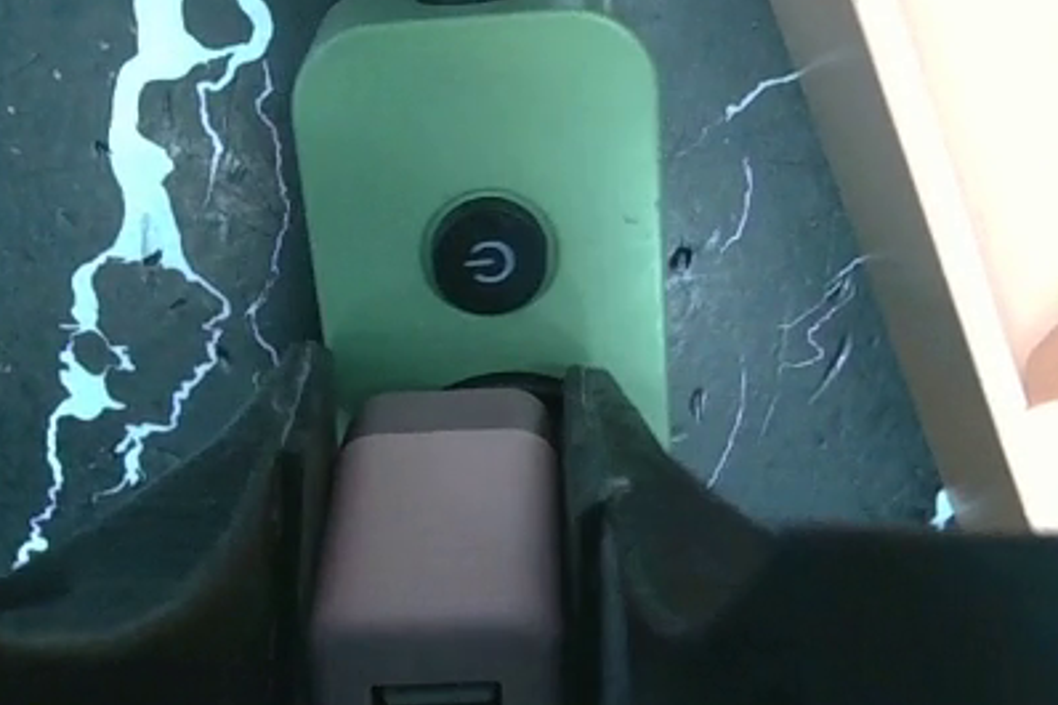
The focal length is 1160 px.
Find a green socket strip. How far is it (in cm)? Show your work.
Location: (474, 113)
Edges: (308, 217), (658, 205)
Apparent size = sqrt((658 - 308)^2 + (217 - 205)^2) = 350 px
Physical size ≈ 4.3 cm
Distance from the camera = focal length * physical size / apparent size = 1160 * 4.3 / 350 = 14.3 cm
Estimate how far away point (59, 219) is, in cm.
17.2
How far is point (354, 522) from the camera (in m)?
0.120
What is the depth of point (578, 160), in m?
0.138
